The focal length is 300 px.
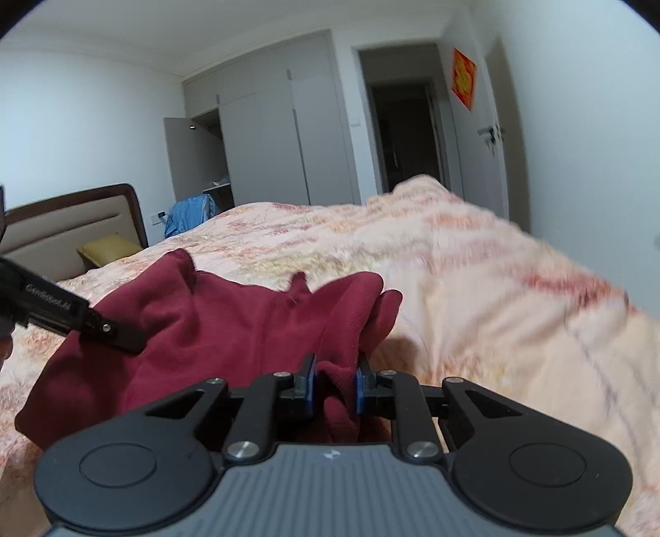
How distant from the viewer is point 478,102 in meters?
1.750

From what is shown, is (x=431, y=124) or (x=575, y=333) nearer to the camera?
(x=575, y=333)

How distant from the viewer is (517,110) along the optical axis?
5.780ft

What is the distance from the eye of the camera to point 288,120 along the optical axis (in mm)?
2612

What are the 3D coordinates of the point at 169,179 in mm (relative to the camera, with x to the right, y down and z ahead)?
(-1627, -1041, 2618)

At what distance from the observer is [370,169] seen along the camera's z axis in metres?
2.662

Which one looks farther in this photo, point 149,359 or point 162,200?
point 162,200

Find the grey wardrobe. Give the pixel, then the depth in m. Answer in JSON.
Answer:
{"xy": [281, 136], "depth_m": 2.676}

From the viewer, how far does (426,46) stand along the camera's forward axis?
2.251 meters

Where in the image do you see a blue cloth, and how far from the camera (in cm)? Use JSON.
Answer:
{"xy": [189, 214], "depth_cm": 257.3}

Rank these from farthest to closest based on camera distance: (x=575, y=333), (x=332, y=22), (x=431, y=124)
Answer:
(x=431, y=124)
(x=332, y=22)
(x=575, y=333)

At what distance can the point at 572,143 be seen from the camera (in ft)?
3.974

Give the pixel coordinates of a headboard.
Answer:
[70, 223]

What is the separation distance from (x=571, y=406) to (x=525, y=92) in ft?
7.820

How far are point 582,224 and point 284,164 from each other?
2.533 m

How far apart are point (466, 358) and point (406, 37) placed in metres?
3.093

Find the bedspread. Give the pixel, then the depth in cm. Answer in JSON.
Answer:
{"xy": [474, 289], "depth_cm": 28.0}

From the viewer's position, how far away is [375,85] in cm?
338.1

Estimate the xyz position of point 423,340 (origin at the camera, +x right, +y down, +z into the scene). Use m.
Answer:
(0.071, 0.045, 0.233)

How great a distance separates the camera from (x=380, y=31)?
2131 mm

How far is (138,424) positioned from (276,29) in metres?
3.475
